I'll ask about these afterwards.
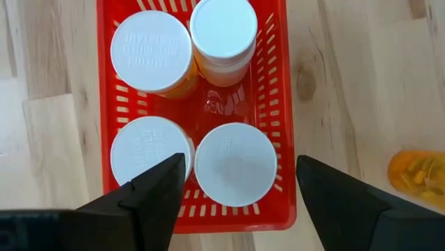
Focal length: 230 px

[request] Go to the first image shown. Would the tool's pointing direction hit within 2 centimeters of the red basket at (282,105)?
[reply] no
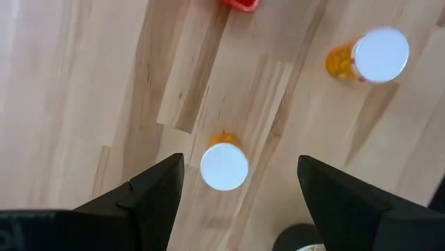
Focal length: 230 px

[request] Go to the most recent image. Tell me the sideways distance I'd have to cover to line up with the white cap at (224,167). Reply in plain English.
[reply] Just about 1.0 centimeters to the left.
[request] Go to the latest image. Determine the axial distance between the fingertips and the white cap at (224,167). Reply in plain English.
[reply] Roughly 9.0 centimeters.
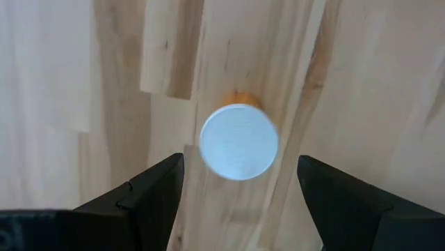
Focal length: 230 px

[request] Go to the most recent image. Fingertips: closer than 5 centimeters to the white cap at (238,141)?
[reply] yes
